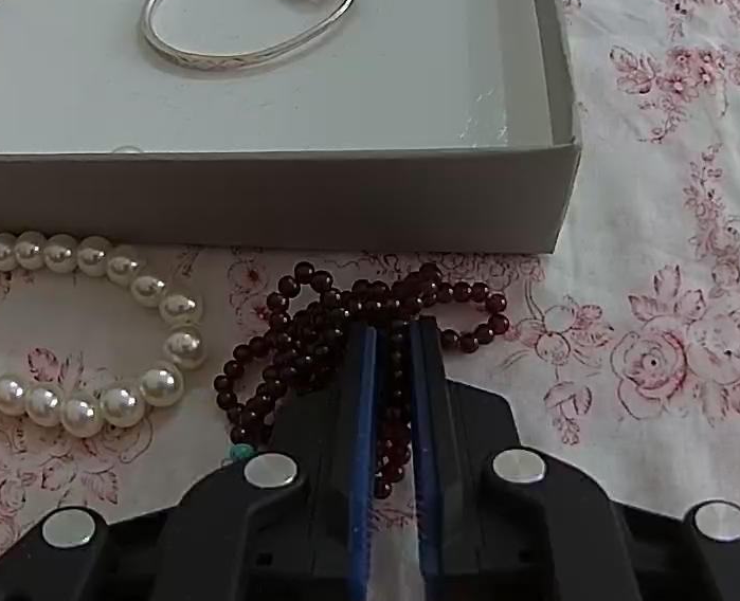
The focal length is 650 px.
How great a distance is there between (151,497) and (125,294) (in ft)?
0.162

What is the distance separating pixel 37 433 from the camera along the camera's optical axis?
131 millimetres

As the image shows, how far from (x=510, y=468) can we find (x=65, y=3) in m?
0.226

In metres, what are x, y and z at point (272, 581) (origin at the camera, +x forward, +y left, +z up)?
(0.072, 0.011, -0.033)

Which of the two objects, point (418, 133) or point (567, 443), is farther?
point (418, 133)

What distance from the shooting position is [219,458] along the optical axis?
127 mm

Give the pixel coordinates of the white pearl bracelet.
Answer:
(56, 329)

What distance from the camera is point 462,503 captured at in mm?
82

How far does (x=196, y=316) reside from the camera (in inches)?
5.47

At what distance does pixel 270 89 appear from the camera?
0.175m

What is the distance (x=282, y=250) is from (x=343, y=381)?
0.176 ft

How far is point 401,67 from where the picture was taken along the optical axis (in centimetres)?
17.5

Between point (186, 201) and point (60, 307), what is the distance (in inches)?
1.81

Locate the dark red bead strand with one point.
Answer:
(310, 329)

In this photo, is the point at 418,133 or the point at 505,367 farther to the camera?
the point at 418,133

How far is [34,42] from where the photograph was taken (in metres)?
0.198

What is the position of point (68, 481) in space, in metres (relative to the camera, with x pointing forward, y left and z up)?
(0.125, 0.063, -0.041)

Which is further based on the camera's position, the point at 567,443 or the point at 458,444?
the point at 567,443

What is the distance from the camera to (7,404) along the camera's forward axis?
5.04 inches
